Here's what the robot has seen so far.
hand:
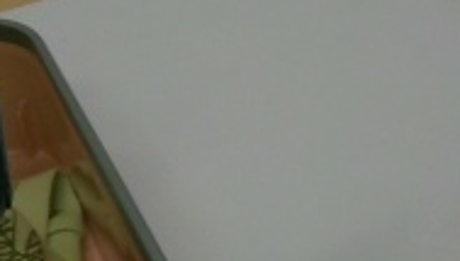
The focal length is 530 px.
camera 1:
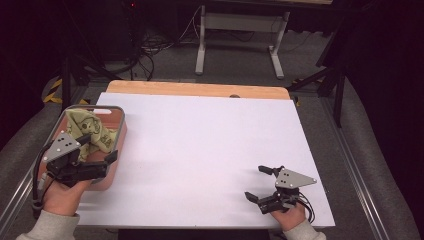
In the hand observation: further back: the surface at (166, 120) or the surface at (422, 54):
The surface at (422, 54)
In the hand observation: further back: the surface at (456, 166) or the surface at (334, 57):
The surface at (334, 57)
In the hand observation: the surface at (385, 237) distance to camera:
27.9 cm
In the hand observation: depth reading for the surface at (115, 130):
33.0 cm
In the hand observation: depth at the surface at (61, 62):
37.9 cm
